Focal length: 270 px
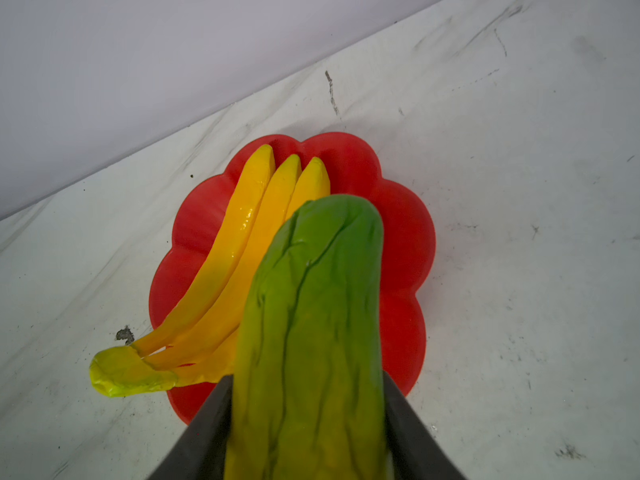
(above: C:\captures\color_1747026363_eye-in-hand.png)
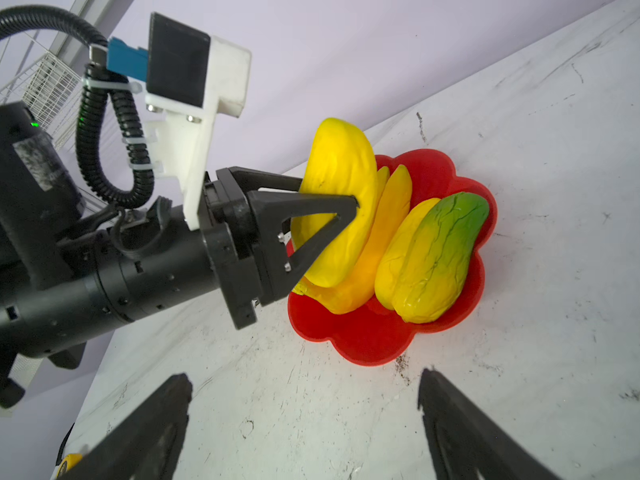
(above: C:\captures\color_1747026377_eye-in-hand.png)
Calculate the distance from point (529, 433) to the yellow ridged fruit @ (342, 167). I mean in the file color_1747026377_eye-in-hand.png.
Around 23.3 cm, point to point.
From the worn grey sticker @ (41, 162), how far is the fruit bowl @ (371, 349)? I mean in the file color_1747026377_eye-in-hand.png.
It's about 26.7 cm.
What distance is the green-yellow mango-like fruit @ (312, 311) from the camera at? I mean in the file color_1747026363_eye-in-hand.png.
Approximately 7.5 cm.
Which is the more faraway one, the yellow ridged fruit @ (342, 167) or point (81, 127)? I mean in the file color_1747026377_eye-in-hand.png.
That would be the yellow ridged fruit @ (342, 167).
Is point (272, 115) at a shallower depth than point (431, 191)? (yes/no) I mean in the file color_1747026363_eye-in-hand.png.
no
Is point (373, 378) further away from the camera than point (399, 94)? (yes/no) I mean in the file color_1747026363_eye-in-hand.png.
no
